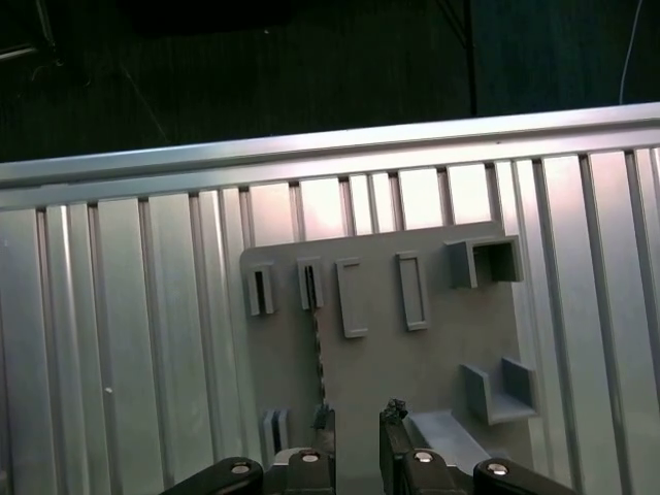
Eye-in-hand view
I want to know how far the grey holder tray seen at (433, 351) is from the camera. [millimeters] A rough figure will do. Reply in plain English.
The grey holder tray seen at (433, 351) sits 314 millimeters from the camera.
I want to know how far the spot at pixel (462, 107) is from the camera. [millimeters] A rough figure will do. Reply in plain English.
The spot at pixel (462, 107) sits 1167 millimeters from the camera.
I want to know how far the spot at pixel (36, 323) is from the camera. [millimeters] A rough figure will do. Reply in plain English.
The spot at pixel (36, 323) sits 309 millimeters from the camera.
